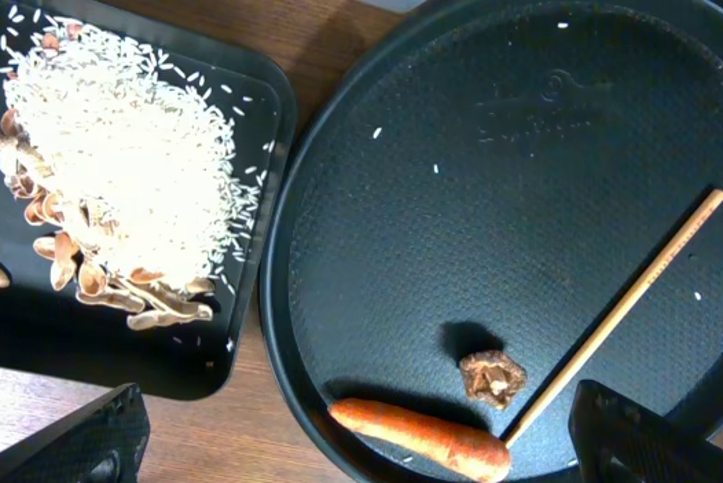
the shallow black tray at <21, 328> left-right relation to gripper = Left.
the orange carrot at <458, 446> up/down from approach axis (gripper frame) = 17.4 cm down.
required lateral move for the orange carrot at <458, 446> = Right.
